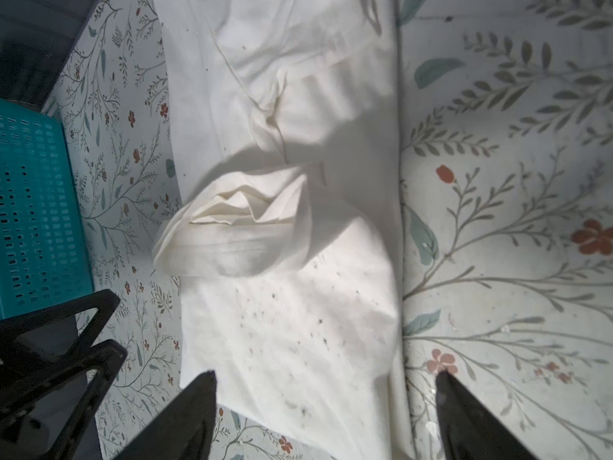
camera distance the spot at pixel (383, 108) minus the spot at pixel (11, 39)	-0.305 m
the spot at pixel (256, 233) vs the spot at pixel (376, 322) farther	the spot at pixel (256, 233)
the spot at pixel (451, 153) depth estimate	0.133 m
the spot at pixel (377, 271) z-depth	0.141 m
